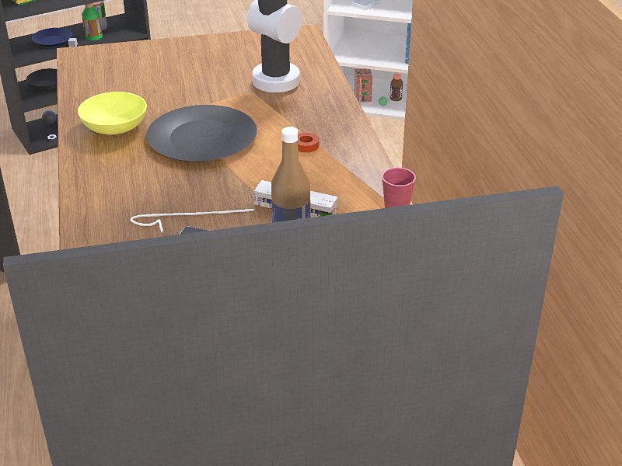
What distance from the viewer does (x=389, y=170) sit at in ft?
6.792

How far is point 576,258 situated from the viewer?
6.681 feet

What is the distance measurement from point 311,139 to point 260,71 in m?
0.340

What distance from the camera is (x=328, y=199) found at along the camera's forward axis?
2.071 meters

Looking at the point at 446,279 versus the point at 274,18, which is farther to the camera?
the point at 274,18

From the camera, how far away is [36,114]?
397.6cm

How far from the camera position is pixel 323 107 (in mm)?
2473

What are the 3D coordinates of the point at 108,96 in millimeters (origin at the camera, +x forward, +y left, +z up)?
(2432, 513, 345)

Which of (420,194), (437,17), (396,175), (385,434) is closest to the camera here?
(385,434)

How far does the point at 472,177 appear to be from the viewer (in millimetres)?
2603

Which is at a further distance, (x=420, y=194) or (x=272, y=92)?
(x=420, y=194)

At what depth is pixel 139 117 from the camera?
7.664 feet

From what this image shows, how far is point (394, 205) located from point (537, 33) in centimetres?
48.8

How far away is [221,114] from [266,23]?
25.8cm

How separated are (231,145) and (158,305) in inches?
39.56

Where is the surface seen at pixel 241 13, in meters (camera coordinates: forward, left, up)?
(4.785, 0.347, 1.094)

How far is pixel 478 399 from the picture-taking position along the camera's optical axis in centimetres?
161.9
